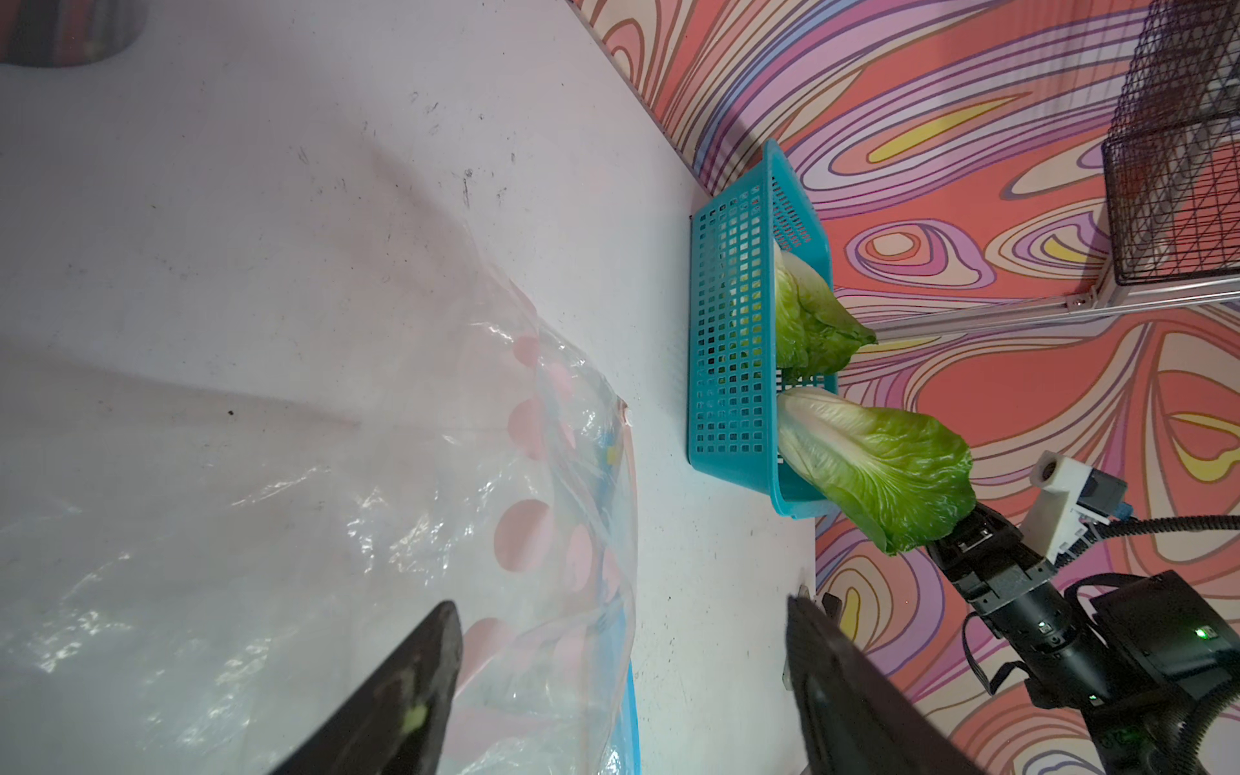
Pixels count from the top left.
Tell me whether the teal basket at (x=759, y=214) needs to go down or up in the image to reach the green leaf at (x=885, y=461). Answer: down
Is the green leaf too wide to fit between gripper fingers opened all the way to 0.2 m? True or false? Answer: False.
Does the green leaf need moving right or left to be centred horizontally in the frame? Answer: left
